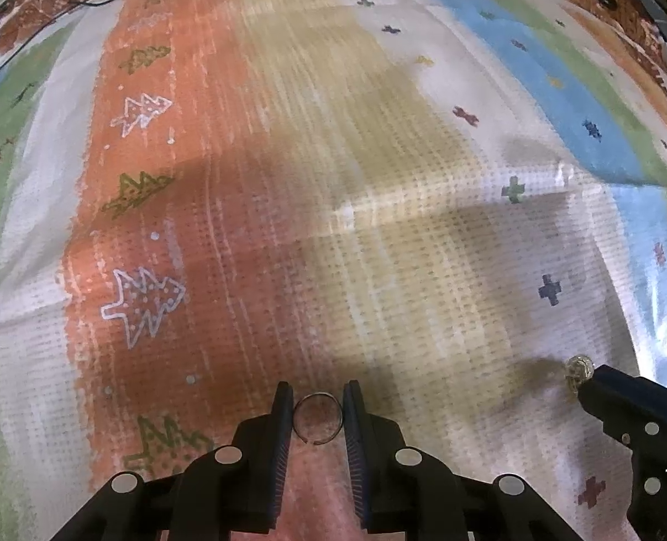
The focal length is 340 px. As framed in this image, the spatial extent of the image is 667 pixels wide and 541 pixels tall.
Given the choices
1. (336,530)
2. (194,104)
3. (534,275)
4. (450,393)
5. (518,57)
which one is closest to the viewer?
(336,530)

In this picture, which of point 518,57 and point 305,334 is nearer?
point 305,334

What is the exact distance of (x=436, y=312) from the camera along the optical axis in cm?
14.1

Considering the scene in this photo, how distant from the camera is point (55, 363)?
114 millimetres

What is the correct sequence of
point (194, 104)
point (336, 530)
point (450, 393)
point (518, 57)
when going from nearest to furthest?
point (336, 530) < point (450, 393) < point (194, 104) < point (518, 57)

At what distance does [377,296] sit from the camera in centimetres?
14.2

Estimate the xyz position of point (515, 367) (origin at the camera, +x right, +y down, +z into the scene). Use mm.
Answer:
(84, 42, 134)

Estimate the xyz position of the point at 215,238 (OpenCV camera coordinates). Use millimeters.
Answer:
(-51, -15, 141)

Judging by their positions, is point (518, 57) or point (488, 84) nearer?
point (488, 84)

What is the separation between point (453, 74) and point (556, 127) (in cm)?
8.5

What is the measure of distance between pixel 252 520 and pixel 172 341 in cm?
9.2

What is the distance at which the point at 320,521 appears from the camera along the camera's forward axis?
0.106m

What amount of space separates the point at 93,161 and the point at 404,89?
19.4 centimetres

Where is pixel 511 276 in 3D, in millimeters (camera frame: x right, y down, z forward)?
(86, 1, 149)

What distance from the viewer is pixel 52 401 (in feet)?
0.354

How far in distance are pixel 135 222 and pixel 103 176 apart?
0.053 metres

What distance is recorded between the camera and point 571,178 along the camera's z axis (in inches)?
6.52

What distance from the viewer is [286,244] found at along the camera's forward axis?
5.79 inches

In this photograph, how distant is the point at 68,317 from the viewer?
0.123 metres

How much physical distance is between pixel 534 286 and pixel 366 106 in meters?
0.133

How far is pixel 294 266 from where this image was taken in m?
0.144

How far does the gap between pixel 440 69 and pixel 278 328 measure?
20.5 centimetres

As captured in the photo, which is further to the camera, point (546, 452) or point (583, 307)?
point (583, 307)
